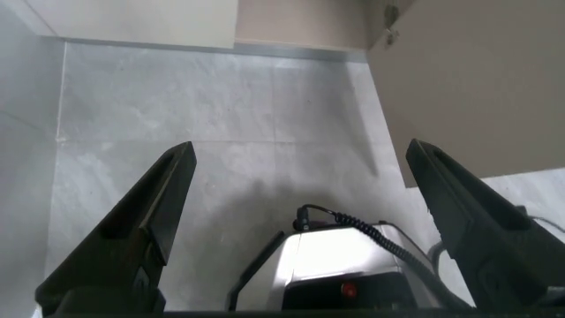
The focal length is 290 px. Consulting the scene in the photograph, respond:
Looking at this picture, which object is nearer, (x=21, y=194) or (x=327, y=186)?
(x=21, y=194)

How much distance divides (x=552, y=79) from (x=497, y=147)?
0.133 metres

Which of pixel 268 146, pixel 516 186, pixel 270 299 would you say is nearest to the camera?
pixel 270 299

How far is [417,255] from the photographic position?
595 millimetres

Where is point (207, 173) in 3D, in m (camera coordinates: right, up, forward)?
(-0.196, -0.031, 0.768)

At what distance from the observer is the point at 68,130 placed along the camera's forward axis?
70.9 cm

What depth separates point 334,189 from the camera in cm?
83.2

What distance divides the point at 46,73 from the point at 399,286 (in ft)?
2.963

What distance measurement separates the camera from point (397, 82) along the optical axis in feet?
2.323

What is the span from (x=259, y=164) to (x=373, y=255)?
380 mm

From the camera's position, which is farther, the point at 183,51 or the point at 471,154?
the point at 183,51

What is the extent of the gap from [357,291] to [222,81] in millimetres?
634

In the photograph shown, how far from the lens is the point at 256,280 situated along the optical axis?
525mm

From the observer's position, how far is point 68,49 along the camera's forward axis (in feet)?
2.408

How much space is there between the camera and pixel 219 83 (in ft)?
2.688

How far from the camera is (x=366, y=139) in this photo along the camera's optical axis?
0.886 m

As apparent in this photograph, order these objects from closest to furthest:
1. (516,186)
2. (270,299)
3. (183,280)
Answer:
(270,299)
(183,280)
(516,186)

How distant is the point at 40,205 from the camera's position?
639 mm

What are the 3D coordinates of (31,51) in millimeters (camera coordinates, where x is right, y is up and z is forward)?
(-526, 232, 607)

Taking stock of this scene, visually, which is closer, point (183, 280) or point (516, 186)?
point (183, 280)

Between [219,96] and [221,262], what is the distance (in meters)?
0.448

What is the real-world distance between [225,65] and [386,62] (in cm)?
44.0

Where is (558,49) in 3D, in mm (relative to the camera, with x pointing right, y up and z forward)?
(388, 157, 400)
